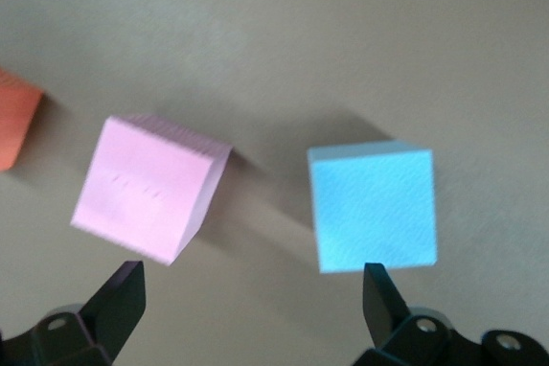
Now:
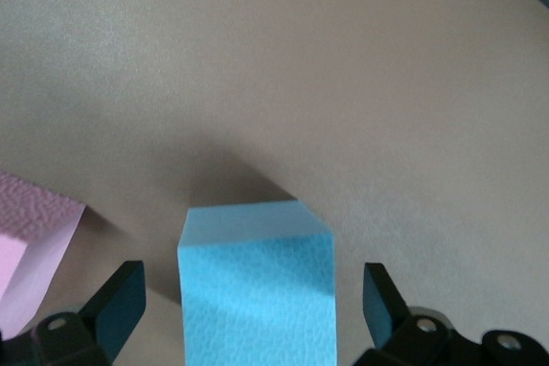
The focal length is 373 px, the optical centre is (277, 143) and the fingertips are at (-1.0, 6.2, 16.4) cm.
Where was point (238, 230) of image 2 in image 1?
[352, 155]
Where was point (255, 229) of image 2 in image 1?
[366, 154]
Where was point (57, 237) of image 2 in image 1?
[220, 163]
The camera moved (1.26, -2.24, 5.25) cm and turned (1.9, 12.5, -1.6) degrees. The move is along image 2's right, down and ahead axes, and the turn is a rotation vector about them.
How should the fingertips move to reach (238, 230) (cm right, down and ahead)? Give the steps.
Match in image 1: (352, 155)
Lens distortion: small
With the camera's turn undone = (352, 155) rotated by (-1.9, -12.5, 1.6) degrees = (269, 168)
Disparity in y = 168 − 230 = -62 px
Pixels from centre = 168 − 143 = 25 px
Depth = (focal length × move down − pixels from centre × move ahead) / disparity = (373 × (-2.24) − 25 × 5.25) / (-62) = (-835.52 − 131.25) / (-62) = -966.77 / (-62) = 15.6 cm
Right of the camera = (x − centre x) × depth / focal length = (238 − 277) × 15.6 / 373 = -1.6 cm
Down from the camera = (y − centre y) × depth / focal length = (230 − 143) × 15.6 / 373 = 3.6 cm
Offset = (right, down, depth) − fingertips = (-1.6, 3.6, 15.6) − (-1.0, 6.2, 16.4) = (-0.6, -2.6, -0.8) cm
Between the fingers? no
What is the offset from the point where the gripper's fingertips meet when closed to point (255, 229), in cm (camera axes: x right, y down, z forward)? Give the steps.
Match in image 1: (366, 154)
Lens distortion: small
With the camera's turn undone = (366, 154) rotated by (-1.9, -12.5, 1.6) degrees = (283, 167)
Disparity in y = 167 − 229 = -62 px
Pixels from centre = 167 − 143 = 24 px
Depth = (focal length × move down − pixels from centre × move ahead) / disparity = (373 × (-2.24) − 24 × 5.25) / (-62) = (-835.52 − 126) / (-62) = -961.52 / (-62) = 15.5 cm
Right of the camera = (x − centre x) × depth / focal length = (255 − 277) × 15.5 / 373 = -0.9 cm
Down from the camera = (y − centre y) × depth / focal length = (229 − 143) × 15.5 / 373 = 3.6 cm
Offset = (right, down, depth) − fingertips = (-0.9, 3.6, 15.5) − (-1.0, 6.2, 16.4) = (0.1, -2.6, -0.9) cm
Between the fingers? no
